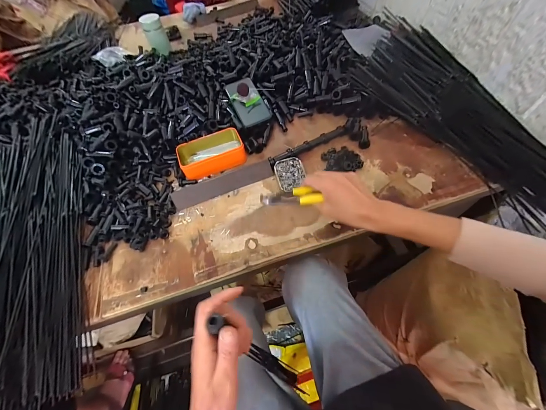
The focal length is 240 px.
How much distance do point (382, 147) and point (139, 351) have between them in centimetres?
105.3

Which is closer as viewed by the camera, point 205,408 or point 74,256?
point 205,408

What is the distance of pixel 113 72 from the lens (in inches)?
25.20

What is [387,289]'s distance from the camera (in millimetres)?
741

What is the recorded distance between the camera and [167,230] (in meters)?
0.473

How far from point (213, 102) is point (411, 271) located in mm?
694

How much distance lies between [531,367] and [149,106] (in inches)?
36.21

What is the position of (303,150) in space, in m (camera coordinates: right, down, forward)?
(0.068, -0.123, 0.529)

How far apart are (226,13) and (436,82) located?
0.822m

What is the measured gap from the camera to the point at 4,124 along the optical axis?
1.924 feet

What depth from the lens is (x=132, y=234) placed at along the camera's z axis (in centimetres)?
45.9

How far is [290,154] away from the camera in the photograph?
52.5cm

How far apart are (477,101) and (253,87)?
1.641 feet

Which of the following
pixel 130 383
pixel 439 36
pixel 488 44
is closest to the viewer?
pixel 488 44

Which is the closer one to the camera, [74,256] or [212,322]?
[212,322]

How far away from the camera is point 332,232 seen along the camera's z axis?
0.442 m

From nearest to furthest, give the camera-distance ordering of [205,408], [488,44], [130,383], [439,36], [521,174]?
1. [205,408]
2. [521,174]
3. [488,44]
4. [439,36]
5. [130,383]

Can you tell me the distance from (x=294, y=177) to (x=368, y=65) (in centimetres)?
37.5

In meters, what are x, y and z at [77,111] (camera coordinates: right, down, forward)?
(-0.503, -0.240, 0.606)

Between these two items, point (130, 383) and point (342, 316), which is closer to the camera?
point (342, 316)

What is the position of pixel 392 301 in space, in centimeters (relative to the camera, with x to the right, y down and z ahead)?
(36.3, 29.3, 71.8)

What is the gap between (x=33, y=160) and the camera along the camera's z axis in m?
0.527

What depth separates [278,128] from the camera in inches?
23.19
